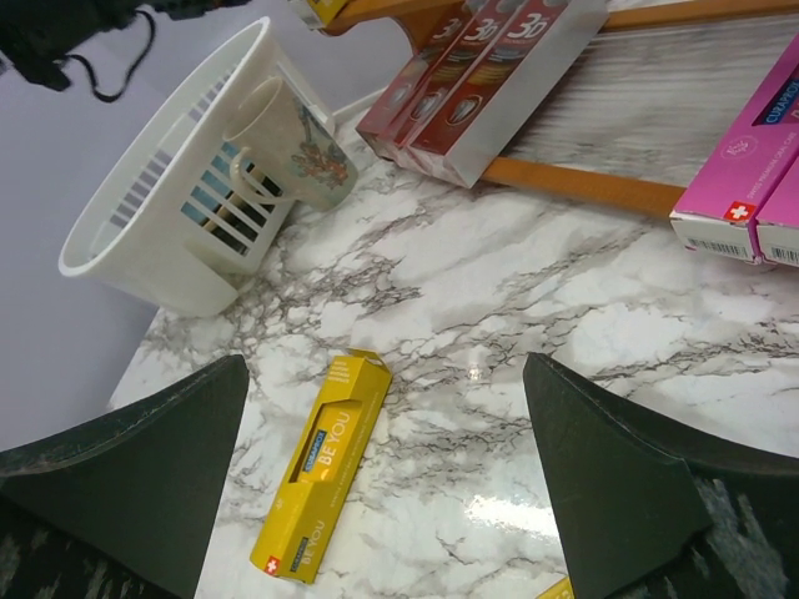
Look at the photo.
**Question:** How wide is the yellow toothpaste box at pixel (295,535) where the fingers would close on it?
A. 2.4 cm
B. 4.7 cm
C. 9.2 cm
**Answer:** B

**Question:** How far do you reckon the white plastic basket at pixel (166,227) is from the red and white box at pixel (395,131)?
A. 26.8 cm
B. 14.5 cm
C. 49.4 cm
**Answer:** A

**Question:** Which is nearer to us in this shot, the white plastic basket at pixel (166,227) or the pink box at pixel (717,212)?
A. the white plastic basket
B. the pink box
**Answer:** B

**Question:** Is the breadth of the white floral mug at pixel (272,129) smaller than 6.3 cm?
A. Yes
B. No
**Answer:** B

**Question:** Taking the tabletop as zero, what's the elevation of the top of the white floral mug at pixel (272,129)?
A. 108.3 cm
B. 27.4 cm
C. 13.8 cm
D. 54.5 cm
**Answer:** C

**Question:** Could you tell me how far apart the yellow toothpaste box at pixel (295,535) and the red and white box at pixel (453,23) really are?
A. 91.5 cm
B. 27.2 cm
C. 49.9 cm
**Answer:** C

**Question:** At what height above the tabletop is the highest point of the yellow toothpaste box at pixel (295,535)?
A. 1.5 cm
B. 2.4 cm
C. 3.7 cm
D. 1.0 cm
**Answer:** C

